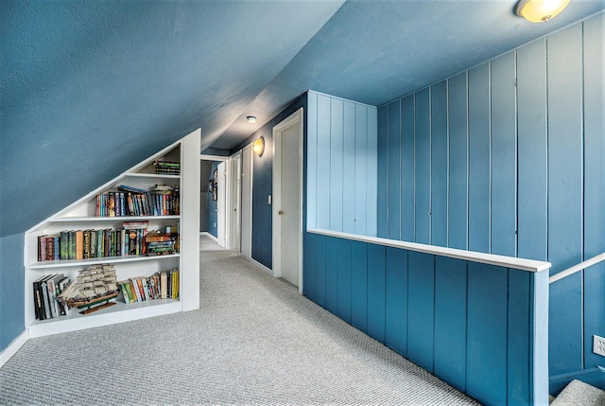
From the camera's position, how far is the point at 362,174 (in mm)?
3031

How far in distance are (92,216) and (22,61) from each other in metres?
2.24

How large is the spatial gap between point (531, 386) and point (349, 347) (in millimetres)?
953

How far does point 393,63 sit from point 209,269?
137 inches

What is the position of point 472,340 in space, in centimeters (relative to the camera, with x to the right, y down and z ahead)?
(87, 70, 130)

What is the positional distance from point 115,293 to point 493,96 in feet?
11.8

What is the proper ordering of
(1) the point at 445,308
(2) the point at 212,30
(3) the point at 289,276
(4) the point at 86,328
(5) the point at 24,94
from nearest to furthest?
(5) the point at 24,94 → (2) the point at 212,30 → (1) the point at 445,308 → (4) the point at 86,328 → (3) the point at 289,276

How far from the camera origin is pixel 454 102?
234cm

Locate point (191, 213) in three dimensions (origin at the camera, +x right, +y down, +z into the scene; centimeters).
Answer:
(-105, 10, 241)

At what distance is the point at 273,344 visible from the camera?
179cm

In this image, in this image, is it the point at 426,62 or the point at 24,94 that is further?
the point at 426,62

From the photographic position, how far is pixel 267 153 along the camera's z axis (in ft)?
12.3

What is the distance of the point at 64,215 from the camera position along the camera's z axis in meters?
2.12

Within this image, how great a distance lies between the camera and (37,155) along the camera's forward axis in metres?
0.92

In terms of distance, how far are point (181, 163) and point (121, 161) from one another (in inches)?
24.4

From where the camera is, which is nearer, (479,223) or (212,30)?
(212,30)

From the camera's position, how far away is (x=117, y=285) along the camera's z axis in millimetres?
2266

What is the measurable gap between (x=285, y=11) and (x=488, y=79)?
1846 mm

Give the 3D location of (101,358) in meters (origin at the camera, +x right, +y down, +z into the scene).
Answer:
(-1.26, 0.97, 1.61)

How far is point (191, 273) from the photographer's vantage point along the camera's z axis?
2.40m

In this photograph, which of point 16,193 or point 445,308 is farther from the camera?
point 445,308

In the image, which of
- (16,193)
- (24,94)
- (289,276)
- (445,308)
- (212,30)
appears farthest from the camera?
(289,276)

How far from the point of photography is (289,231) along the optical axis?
3.27m
